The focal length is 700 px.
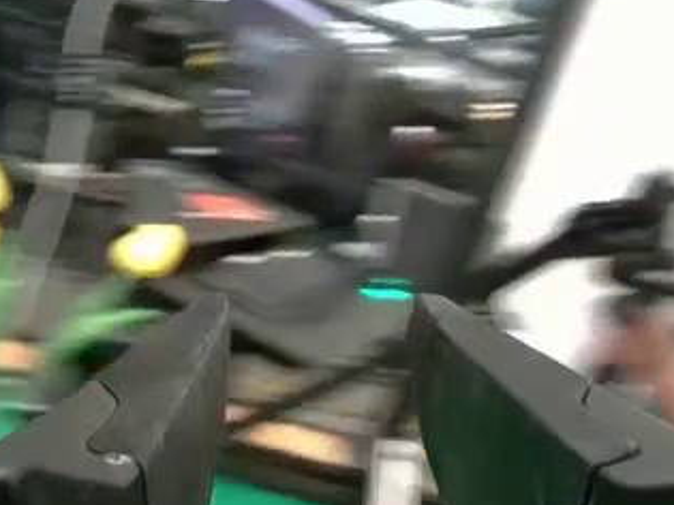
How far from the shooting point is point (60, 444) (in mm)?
60

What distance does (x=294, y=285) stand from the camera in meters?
1.282

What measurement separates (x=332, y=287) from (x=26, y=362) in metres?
0.655

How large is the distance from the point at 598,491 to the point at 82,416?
46 mm

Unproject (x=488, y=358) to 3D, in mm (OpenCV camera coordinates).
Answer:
(18, 12, 85)

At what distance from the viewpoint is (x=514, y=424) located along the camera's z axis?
7.4 centimetres

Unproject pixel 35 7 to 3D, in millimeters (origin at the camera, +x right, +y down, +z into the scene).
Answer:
(-1422, -1153, 3055)

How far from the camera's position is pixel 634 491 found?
0.058 m

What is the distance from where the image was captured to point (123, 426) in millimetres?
63

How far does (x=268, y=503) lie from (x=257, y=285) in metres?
0.473

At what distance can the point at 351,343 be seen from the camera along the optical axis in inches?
47.85

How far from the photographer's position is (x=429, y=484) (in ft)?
2.829

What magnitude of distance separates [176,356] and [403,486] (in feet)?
2.623

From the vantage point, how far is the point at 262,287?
1.219m

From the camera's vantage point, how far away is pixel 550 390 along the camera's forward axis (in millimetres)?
78

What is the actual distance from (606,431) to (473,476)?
0.070ft

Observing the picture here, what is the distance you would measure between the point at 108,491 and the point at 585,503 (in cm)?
4.0

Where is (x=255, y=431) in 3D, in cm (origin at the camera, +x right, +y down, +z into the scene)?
(-10.9, 23.2, 91.2)
